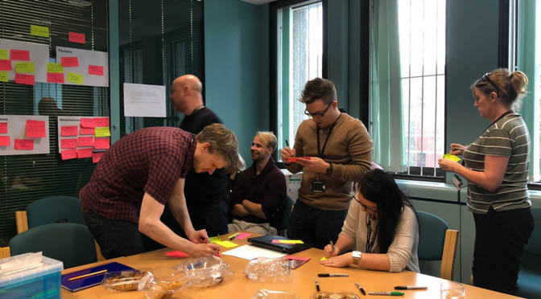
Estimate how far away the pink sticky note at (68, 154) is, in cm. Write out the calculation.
Opposite edges: (60, 155), (77, 153)
Real span ≈ 13.7 cm
Apparent span = √((77 - 60)² + (155 - 153)²) = 17 px
Focal length ≈ 400 px
Distance = focal length · real span / apparent span = 400 · 13.7 / 17 = 322.4 cm
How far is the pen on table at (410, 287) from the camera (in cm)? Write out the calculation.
Opposite edges: (393, 287), (428, 287)
Real span ≈ 12.7 cm
Apparent span = 428 - 393 = 35 px
Distance = focal length · real span / apparent span = 400 · 12.7 / 35 = 145.1 cm
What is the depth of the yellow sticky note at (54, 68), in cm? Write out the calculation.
Opposite edges: (46, 67), (63, 68)
Real span ≈ 13.4 cm
Apparent span = √((63 - 46)² + (68 - 67)²) = 17 px
Distance = focal length · real span / apparent span = 400 · 13.4 / 17 = 315.3 cm
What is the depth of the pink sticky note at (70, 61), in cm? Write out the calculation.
Opposite edges: (60, 62), (78, 61)
Real span ≈ 14.4 cm
Apparent span = √((78 - 60)² + (62 - 61)²) = 18 px
Distance = focal length · real span / apparent span = 400 · 14.4 / 18 = 320.0 cm
